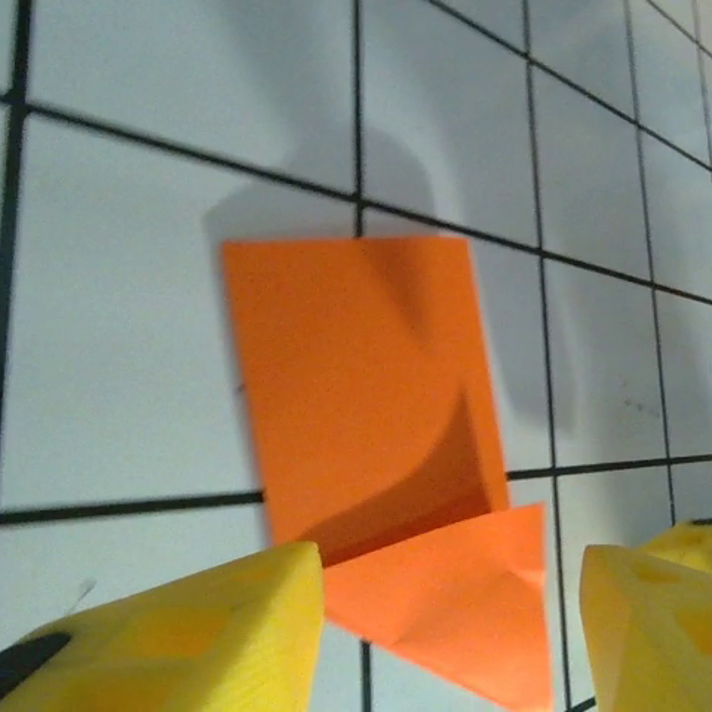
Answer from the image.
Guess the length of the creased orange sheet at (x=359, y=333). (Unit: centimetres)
14.9 cm
